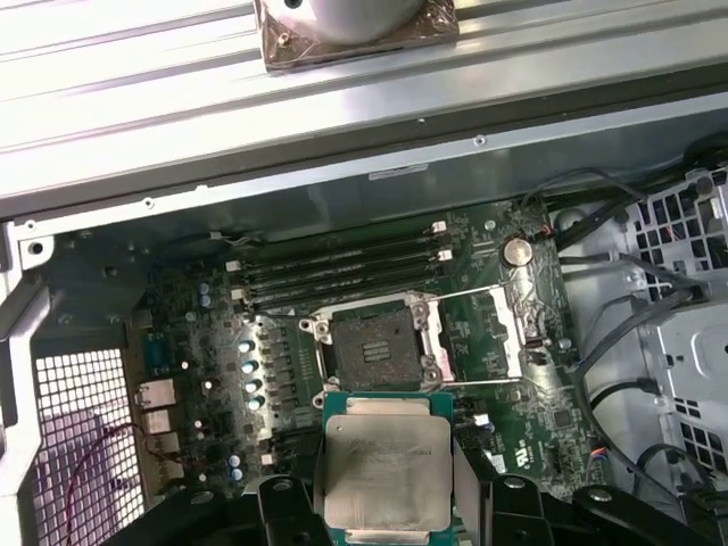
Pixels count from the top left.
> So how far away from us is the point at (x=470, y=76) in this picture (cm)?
36.4 centimeters
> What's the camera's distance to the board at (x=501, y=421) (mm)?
320 millimeters
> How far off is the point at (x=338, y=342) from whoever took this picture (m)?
0.323 meters
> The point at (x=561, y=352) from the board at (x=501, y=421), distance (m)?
0.066 meters
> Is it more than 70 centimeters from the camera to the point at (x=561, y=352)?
no
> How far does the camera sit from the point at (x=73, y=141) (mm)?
365 millimeters
